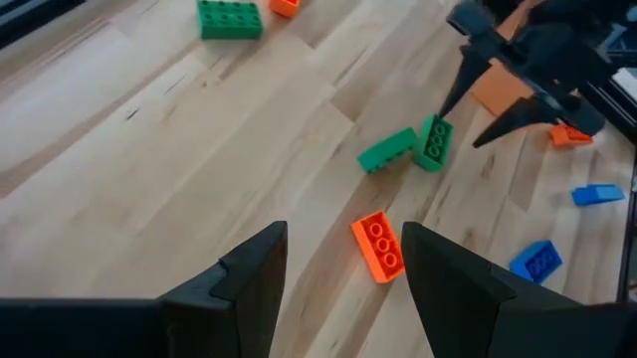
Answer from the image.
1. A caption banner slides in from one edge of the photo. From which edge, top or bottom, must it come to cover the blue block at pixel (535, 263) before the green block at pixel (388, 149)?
Bottom
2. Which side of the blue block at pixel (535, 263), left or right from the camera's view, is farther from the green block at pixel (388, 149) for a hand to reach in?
Right
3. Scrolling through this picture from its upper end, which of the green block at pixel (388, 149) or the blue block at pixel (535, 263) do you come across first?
The green block
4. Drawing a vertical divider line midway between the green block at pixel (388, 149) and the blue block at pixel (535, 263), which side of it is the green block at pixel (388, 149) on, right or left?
Left
